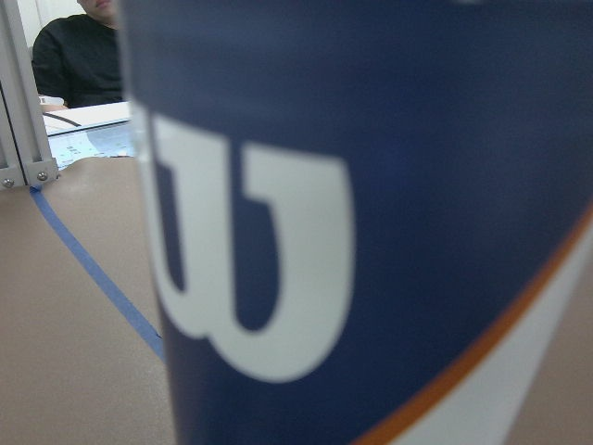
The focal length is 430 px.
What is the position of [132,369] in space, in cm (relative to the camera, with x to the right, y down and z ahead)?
(-9.9, 8.7, 25.8)

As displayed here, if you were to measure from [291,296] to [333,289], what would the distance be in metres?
0.014

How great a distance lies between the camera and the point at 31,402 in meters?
0.234

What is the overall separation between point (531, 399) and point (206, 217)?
0.225 m

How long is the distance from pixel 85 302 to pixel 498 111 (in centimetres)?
29.3

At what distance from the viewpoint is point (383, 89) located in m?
0.118

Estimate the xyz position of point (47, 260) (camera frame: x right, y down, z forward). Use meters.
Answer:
(-0.204, 0.029, 0.352)

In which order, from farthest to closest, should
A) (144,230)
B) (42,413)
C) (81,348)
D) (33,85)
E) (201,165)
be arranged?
(33,85), (144,230), (81,348), (42,413), (201,165)

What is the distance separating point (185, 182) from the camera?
0.151 m

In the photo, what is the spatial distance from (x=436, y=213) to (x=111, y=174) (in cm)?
46.0

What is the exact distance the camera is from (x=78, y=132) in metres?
0.868

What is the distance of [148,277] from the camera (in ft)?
1.108

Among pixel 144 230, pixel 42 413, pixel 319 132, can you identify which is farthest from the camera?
pixel 144 230

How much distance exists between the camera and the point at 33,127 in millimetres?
443

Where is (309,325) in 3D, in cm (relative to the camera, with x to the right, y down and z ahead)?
(0.4, 3.2, 13.5)

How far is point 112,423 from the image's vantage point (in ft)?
0.742

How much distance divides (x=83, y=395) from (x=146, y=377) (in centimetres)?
3.4

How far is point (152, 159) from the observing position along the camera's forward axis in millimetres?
170

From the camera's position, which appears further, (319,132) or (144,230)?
(144,230)

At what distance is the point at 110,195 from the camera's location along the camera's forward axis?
459 mm

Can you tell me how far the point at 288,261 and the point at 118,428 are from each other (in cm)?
16.0

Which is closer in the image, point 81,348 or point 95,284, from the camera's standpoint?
point 81,348

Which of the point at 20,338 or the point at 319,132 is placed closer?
the point at 319,132
